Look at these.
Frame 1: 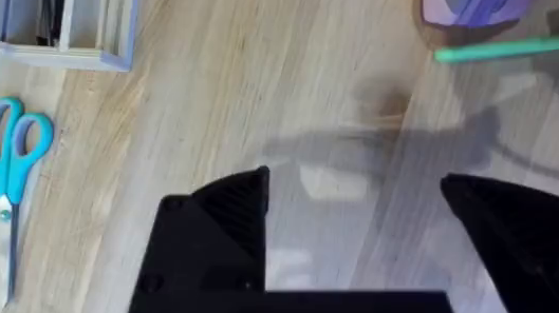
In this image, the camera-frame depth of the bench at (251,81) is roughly 33.2 cm.
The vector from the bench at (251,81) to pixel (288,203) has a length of 11.0 cm.
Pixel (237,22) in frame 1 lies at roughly 33.7 cm from the camera.
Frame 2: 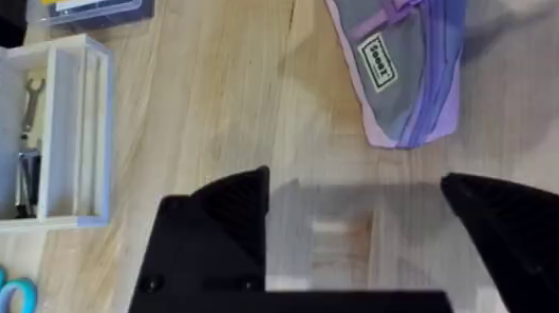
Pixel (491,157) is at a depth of 30.3 cm.
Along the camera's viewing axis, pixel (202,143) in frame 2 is 36.5 cm out.
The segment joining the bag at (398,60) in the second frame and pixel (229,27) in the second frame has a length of 18.4 cm.
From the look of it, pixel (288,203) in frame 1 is 32.1 cm from the camera.
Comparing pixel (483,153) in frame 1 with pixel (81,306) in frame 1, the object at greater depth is pixel (81,306) in frame 1.
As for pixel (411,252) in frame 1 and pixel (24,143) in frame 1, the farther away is pixel (24,143) in frame 1.
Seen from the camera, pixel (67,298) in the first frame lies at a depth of 37.3 cm.
